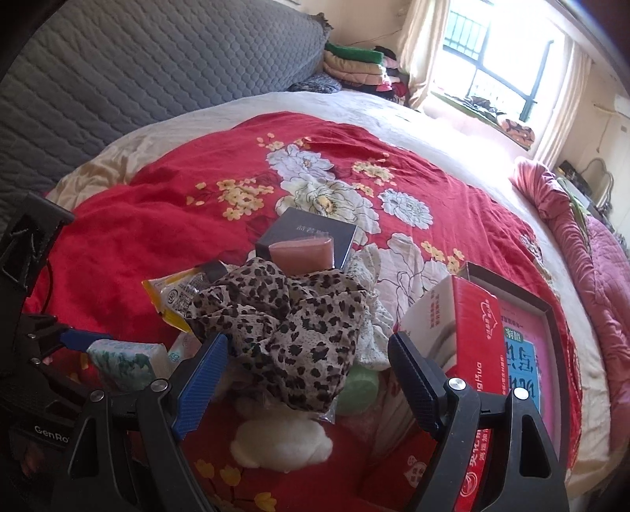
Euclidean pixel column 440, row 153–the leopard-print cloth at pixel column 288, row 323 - 88.9cm
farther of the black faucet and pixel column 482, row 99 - black faucet not visible
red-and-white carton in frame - yes
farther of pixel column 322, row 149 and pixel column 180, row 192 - pixel column 322, row 149
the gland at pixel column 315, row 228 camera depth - no gland in view
